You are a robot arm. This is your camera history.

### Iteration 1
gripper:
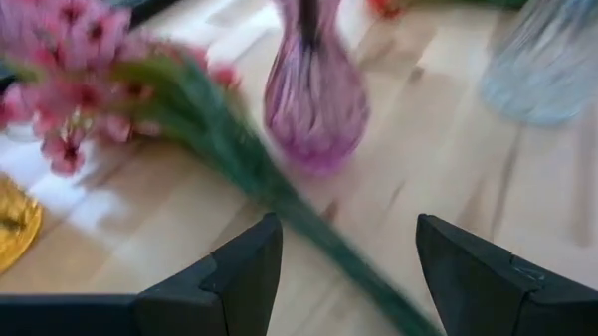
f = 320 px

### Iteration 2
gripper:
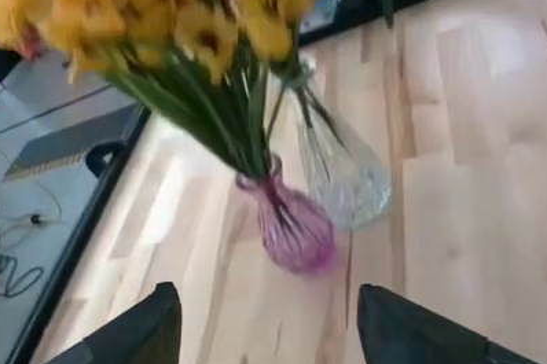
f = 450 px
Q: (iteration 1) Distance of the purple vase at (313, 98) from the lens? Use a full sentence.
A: The camera depth at the purple vase at (313, 98) is 16.3 centimetres.
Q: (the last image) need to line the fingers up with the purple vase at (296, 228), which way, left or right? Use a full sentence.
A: Measured against the claw, the purple vase at (296, 228) lies right.
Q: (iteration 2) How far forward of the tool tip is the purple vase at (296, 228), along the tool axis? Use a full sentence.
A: The purple vase at (296, 228) lies ahead of the gripper tips, along the gripper axis, by 23.0 centimetres.
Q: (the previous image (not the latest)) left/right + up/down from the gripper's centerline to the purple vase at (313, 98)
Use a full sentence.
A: The in-plane displacement between the gripper axis and the purple vase at (313, 98) amounts to 1.4 centimetres to the left and 3.4 centimetres up.
